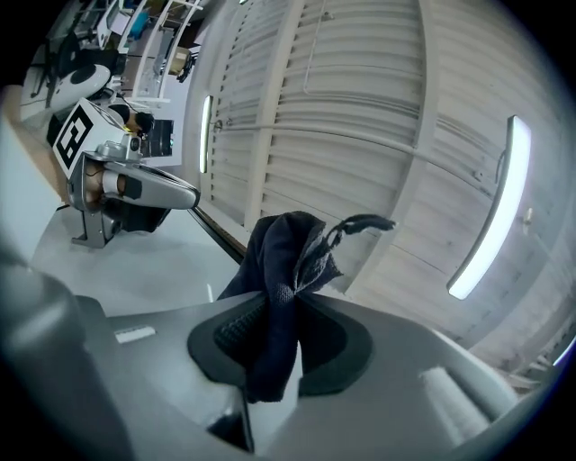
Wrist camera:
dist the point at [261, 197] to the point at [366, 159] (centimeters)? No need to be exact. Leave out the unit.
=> 121
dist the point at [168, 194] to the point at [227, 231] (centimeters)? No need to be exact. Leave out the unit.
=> 171
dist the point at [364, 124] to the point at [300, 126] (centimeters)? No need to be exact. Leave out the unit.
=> 56
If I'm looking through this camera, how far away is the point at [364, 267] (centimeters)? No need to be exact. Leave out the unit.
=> 96
